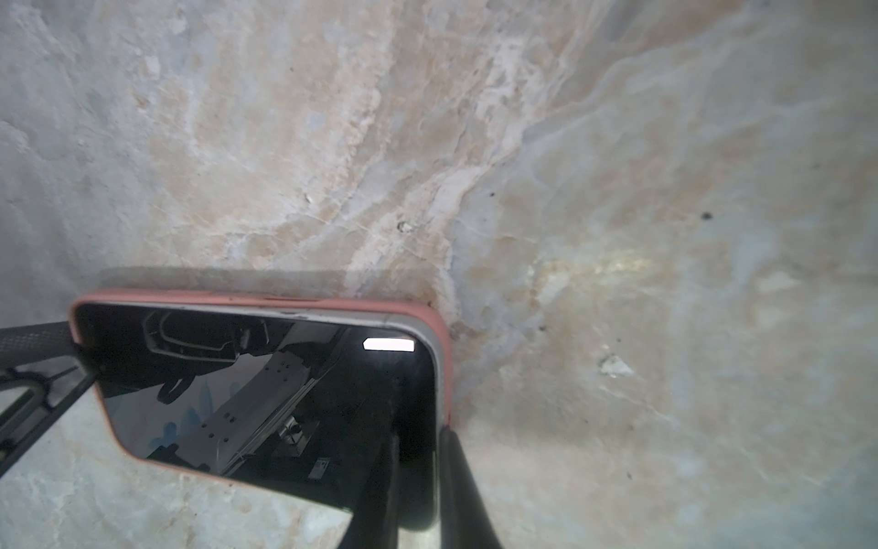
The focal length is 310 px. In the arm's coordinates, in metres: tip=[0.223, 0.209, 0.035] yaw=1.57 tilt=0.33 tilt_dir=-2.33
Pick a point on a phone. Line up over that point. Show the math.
Phone: at (294, 397)
Spot straight below the gripper: (418, 433)
Error right in the picture ≈ -0.046 m
Error up in the picture ≈ 0.005 m
Picture right, in the arm's axes = (cos(yaw), sin(yaw)) = (cos(1.57), sin(1.57)) = (0.001, 1.000)
Picture up, in the arm's axes = (-sin(yaw), cos(yaw)) = (-1.000, 0.001)
Move = error right × picture right + error up × picture up = -0.046 × (0.001, 1.000) + 0.005 × (-1.000, 0.001) = (-0.005, -0.046) m
Goal = tip + move = (0.223, 0.209) + (-0.005, -0.046) = (0.218, 0.163) m
Length of the move = √((-0.005)² + (-0.046)²) = 0.046 m
Already lined up (within 0.02 m)? 0.046 ≥ 0.02, so no
